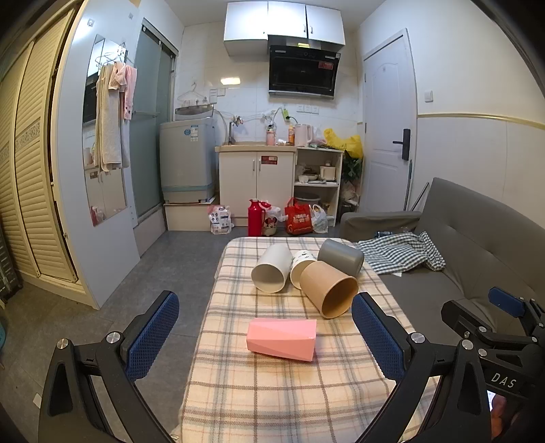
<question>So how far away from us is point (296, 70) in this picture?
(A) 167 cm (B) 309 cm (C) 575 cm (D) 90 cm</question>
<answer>A</answer>
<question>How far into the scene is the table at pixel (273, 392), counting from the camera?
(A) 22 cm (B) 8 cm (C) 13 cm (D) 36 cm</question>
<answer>A</answer>
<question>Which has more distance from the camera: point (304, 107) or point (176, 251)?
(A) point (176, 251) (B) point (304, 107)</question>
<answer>B</answer>
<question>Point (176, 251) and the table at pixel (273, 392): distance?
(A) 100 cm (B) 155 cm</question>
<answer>B</answer>
